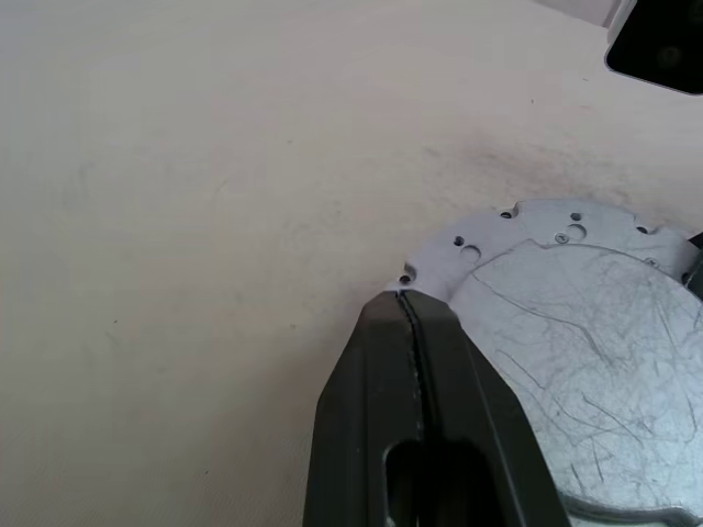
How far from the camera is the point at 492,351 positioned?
3.63 inches

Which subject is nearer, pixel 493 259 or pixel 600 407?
pixel 600 407

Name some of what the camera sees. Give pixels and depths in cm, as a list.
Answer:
- holed flange (516,225): 11.6 cm

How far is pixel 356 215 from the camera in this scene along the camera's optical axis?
0.178 meters

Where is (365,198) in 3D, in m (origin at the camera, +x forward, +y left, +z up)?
(0.186, -0.006, 0.028)

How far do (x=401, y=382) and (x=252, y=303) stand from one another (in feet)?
0.289

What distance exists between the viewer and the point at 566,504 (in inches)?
2.93

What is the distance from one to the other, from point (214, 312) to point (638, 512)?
115 millimetres

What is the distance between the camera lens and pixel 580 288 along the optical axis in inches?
3.95

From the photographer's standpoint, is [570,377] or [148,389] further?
[148,389]

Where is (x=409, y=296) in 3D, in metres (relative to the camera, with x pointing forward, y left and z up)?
(0.088, -0.012, -0.007)

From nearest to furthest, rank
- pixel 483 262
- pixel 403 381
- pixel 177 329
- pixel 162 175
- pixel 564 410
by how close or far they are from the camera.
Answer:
1. pixel 403 381
2. pixel 564 410
3. pixel 483 262
4. pixel 177 329
5. pixel 162 175

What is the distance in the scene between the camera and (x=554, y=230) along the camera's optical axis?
114mm

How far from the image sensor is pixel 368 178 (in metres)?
0.196

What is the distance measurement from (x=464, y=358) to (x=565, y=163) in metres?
0.205

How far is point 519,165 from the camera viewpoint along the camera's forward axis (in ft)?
0.734

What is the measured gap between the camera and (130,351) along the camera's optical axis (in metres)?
0.125

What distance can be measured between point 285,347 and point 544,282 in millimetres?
75
